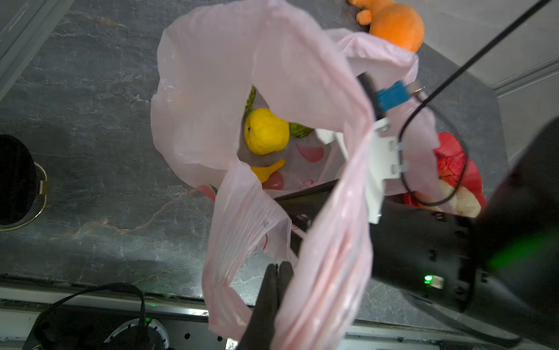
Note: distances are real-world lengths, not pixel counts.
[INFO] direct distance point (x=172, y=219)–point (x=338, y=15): 0.56m
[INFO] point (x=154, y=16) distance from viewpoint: 0.33m
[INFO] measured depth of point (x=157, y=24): 0.33m
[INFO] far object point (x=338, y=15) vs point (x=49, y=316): point (x=338, y=15)
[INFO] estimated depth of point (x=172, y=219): 0.27m
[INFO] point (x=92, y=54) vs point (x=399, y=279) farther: point (x=92, y=54)
